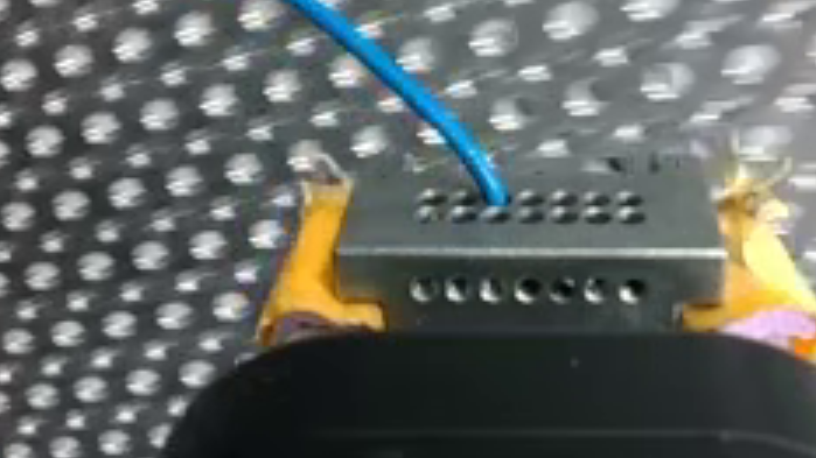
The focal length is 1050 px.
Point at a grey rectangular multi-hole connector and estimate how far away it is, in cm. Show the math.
Location: (593, 256)
Edge pixels: (337, 248), (719, 242)
Apparent size = sqrt((719 - 337)^2 + (248 - 242)^2) = 382 px
Physical size ≈ 4.2 cm
Distance from the camera = focal length * physical size / apparent size = 1050 * 4.2 / 382 = 11.5 cm
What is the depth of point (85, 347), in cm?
33.1
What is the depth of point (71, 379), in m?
0.34
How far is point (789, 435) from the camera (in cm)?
8.0
